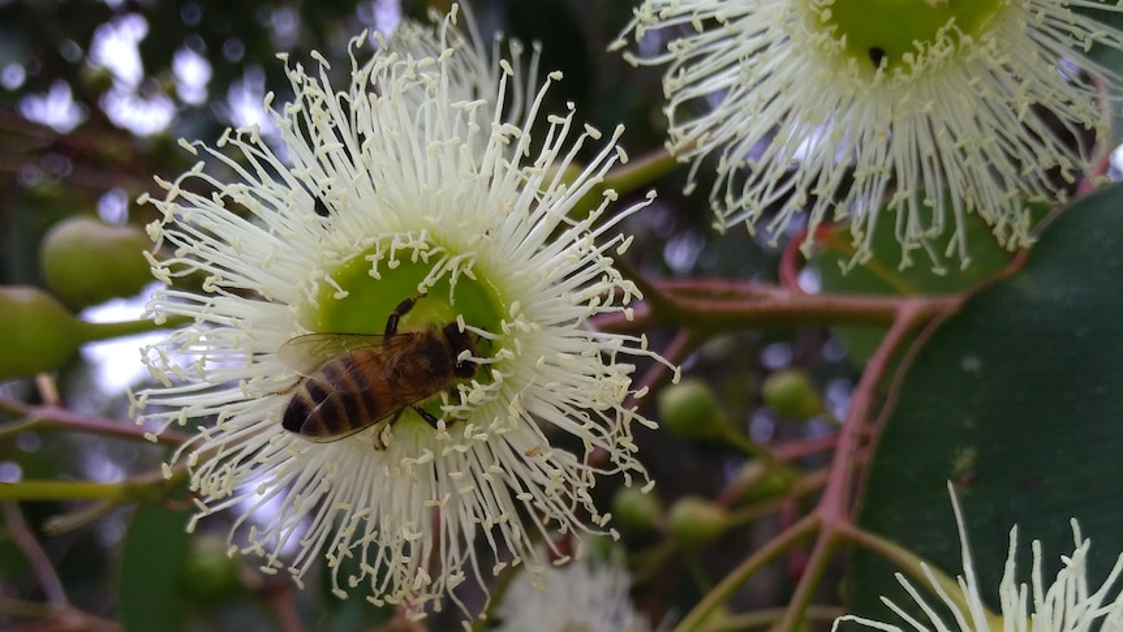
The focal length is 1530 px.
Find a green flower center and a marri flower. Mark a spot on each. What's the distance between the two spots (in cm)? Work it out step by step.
Green flower center: at (400, 283), depth ~ 10.6 cm
Marri flower: at (440, 308), depth ~ 10.5 cm
Offset in the image plane ~ 0.3 cm
Depth offset = 10.6 - 10.5 = 0.1 cm
Distance = sqrt(offset in the image plane**2 + depth offset**2) = sqrt(0.3**2 + 0.1**2) = 0.3 cm
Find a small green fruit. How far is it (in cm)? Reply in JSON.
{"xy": [94, 261], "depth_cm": 11.4}
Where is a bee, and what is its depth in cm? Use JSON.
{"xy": [371, 375], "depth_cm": 9.7}
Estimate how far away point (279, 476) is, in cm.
10.2
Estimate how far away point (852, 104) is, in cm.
11.1
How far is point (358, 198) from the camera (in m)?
0.103
